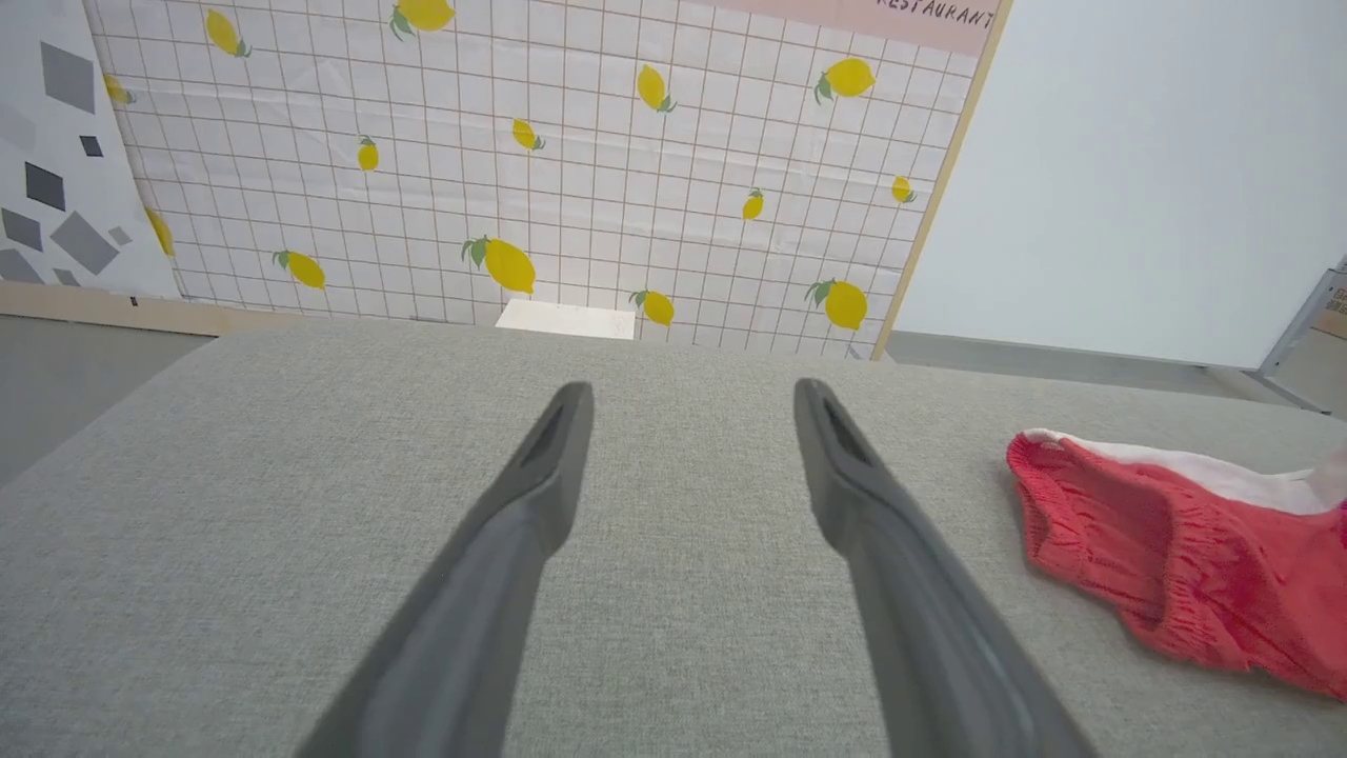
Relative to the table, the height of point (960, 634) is 5.2 inches.
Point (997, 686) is 5.3 inches above the table.
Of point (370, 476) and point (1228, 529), point (1228, 529) is higher.
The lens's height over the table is 7.6 inches.
